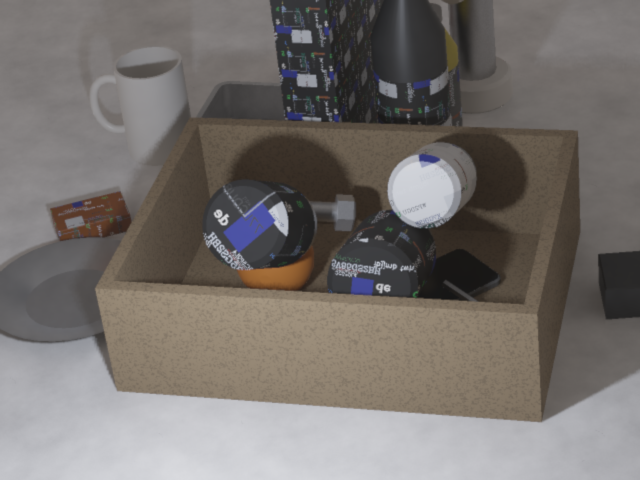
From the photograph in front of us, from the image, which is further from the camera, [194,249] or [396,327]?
[194,249]

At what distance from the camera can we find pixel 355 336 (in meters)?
1.598

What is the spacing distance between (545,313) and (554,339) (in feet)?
0.268

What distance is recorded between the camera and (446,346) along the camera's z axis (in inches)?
62.22

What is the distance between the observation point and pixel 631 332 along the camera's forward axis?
1.698 metres

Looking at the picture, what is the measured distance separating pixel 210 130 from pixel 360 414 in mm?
380

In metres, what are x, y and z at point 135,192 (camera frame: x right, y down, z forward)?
(-0.203, -0.052, 1.990)

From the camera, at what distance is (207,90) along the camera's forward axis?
2.162m

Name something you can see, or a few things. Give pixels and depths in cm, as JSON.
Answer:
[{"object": "plate", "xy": [55, 290], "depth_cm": 184.3}, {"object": "mug", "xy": [147, 101], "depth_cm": 198.4}]

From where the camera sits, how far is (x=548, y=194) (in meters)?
1.810

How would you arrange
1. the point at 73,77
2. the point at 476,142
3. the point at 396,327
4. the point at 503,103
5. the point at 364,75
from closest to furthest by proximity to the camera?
the point at 396,327, the point at 476,142, the point at 364,75, the point at 503,103, the point at 73,77

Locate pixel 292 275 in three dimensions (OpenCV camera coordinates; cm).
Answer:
(-2.7, 3.4, 175.4)

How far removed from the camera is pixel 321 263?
1836 mm

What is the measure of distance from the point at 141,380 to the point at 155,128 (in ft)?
1.331

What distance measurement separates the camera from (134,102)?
6.526 ft

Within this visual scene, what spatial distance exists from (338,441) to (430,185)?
10.09 inches

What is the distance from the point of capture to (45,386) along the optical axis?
1.720 m

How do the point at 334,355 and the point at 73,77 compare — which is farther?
the point at 73,77
